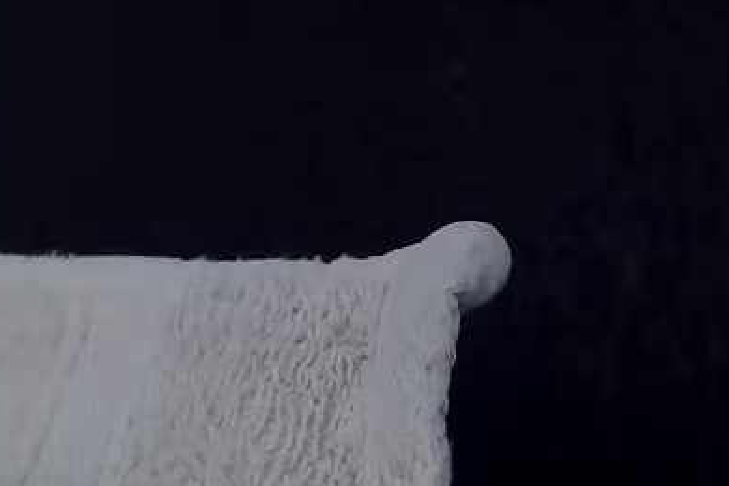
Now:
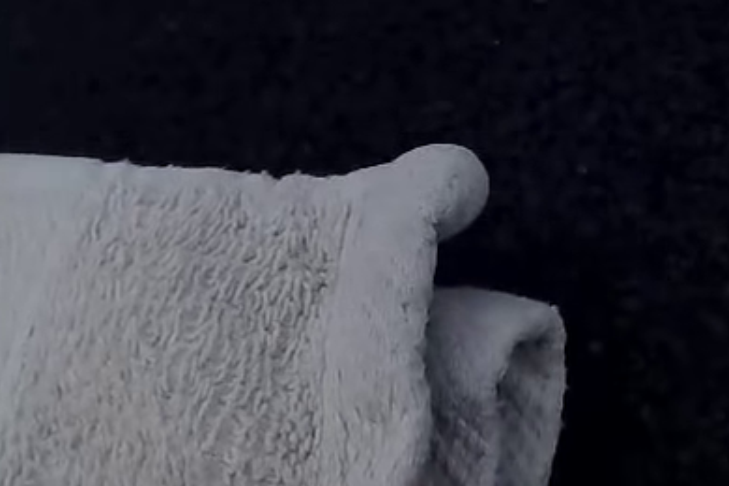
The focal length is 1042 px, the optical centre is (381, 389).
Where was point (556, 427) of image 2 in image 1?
out of view
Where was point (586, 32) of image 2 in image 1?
[626, 323]
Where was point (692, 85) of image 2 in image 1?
[709, 378]
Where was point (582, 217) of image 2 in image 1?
out of view
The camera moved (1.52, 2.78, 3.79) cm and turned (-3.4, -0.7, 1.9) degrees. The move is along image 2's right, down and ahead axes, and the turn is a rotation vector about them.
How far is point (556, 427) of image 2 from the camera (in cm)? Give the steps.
Match in image 1: out of view, so can't triangulate
Depth by eye: about 12.6 cm
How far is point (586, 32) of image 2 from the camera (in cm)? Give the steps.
Match in image 1: (626, 323)
Lens distortion: too large to triangulate
Depth by eye: about 13.9 cm
